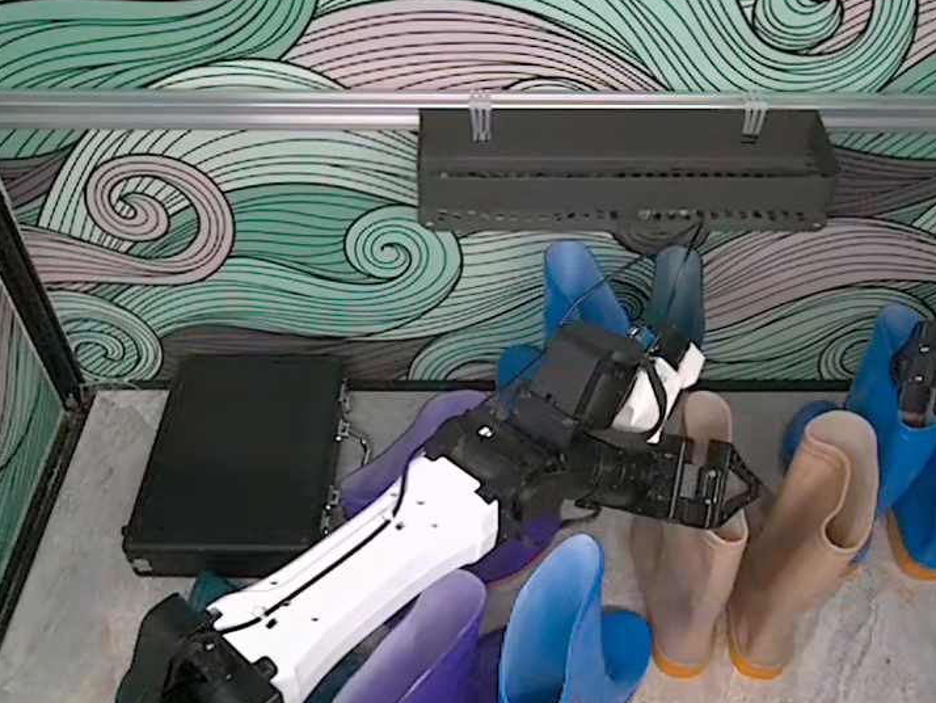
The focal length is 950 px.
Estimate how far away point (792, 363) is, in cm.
125.4
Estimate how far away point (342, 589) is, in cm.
53.3
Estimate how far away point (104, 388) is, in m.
1.251
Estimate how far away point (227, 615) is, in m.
0.512
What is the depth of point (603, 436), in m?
0.700
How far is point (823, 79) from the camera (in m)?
0.966
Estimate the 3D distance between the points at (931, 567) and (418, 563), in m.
0.717
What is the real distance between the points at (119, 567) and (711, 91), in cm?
80.0
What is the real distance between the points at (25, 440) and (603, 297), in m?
0.733
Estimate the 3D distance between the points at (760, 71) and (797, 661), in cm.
60.0
